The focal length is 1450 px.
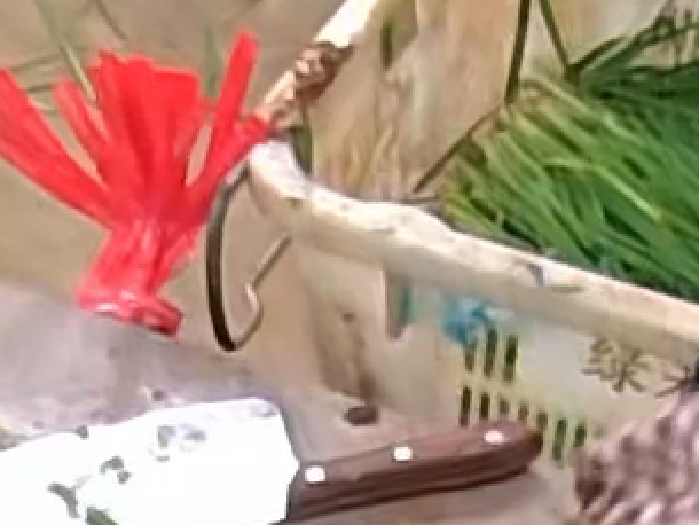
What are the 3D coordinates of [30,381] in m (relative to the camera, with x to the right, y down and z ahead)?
(-0.153, 0.058, 0.705)

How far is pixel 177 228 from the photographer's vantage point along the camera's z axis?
75.6cm

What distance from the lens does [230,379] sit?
715 millimetres

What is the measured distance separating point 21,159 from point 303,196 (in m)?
0.15

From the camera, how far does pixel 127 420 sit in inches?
26.77

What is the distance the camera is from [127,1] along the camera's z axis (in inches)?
59.93

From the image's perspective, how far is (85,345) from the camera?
721 mm

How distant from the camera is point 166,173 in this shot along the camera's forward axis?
29.28 inches

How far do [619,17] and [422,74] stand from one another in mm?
216

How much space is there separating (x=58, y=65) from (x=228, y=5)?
0.21 m

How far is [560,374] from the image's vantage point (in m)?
0.74

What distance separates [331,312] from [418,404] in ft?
0.24

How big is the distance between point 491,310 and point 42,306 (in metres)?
0.23

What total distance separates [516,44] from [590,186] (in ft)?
0.66

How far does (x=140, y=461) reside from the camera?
0.66 metres

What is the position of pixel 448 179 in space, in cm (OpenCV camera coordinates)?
(6.7, -5.6, 98.9)

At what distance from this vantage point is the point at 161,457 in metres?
0.66

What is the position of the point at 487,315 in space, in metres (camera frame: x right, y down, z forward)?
(0.070, 0.027, 0.730)
